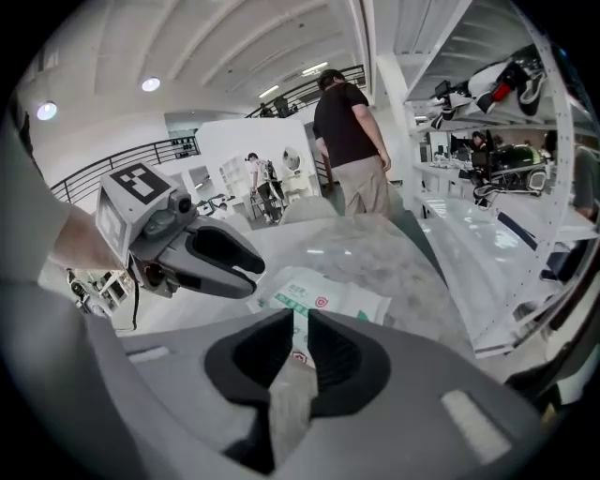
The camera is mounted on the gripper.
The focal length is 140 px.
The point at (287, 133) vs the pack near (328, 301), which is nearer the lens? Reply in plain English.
Between the point at (287, 133) and the pack near (328, 301), the one closer to the camera is the pack near (328, 301).
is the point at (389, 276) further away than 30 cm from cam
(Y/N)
N
